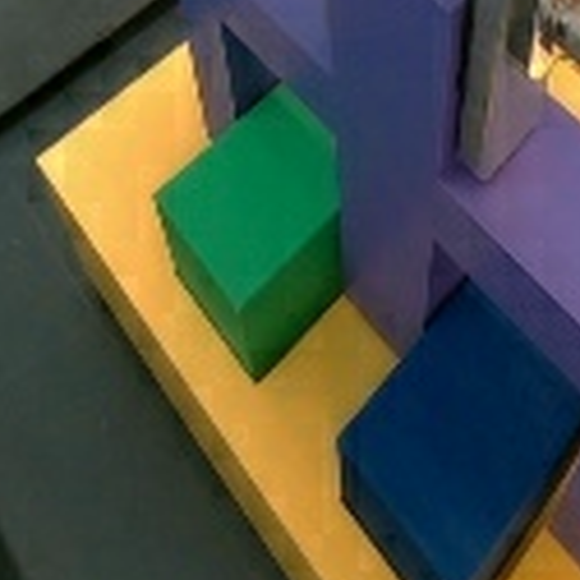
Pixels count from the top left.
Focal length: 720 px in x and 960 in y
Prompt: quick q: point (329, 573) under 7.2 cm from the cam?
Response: No

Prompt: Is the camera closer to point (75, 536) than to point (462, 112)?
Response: No

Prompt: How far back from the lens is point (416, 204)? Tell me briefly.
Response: About 15.2 cm from the camera.

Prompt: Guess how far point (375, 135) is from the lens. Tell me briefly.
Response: The depth is 15.1 cm.

